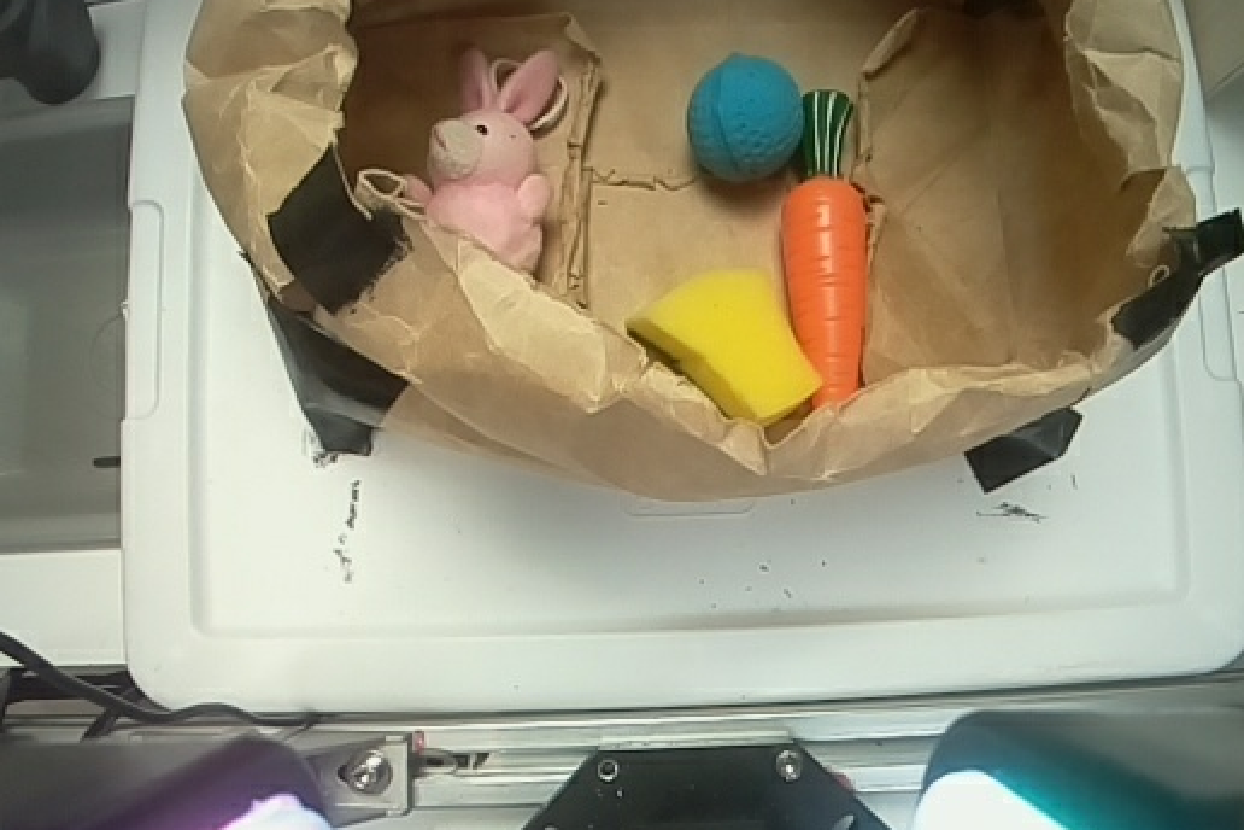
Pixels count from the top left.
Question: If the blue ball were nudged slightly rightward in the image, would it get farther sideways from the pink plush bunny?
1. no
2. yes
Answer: 2

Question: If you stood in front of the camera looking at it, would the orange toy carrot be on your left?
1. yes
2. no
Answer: 1

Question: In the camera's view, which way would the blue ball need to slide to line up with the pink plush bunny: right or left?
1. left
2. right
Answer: 1

